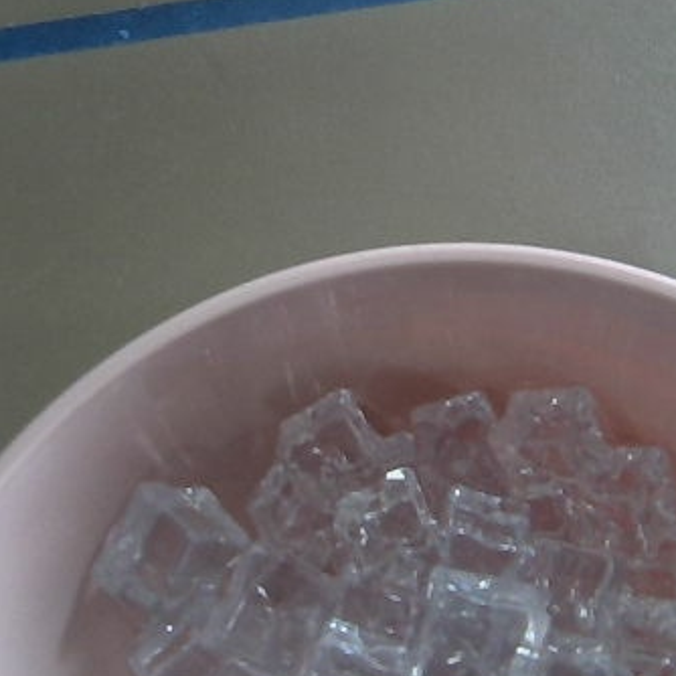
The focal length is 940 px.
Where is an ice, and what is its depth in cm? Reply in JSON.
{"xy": [173, 543], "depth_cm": 20.9}
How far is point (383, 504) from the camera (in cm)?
20.8
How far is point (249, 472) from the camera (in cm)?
21.5
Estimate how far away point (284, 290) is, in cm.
15.8
